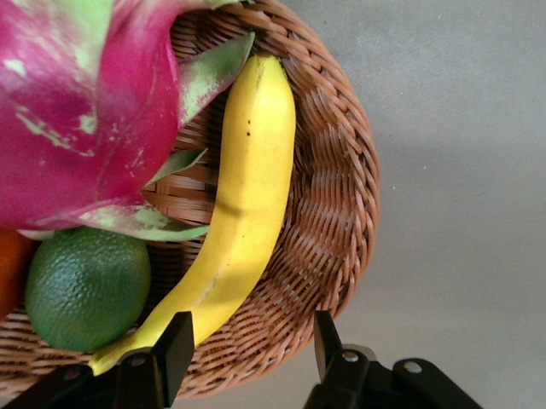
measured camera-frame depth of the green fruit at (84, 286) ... 17.1 cm
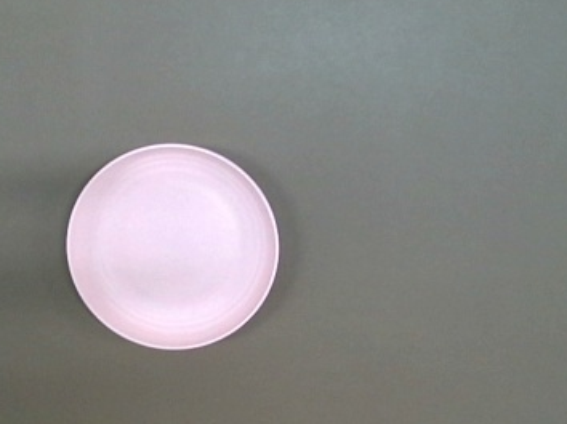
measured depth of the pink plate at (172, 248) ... 58.6 cm
